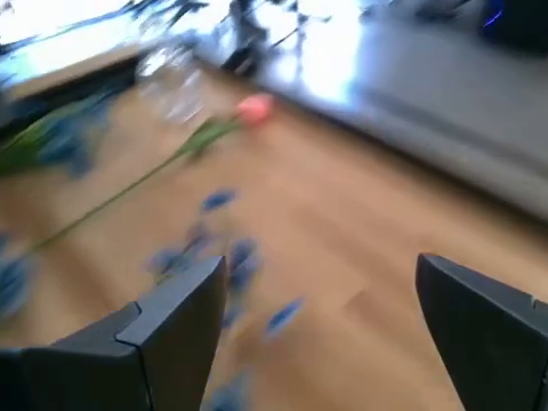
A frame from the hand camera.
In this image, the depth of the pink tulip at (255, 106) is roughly 51 cm.
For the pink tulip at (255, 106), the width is 5 cm.
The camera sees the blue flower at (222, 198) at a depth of 42 cm.
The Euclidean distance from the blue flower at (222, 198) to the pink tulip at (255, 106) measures 16 cm.
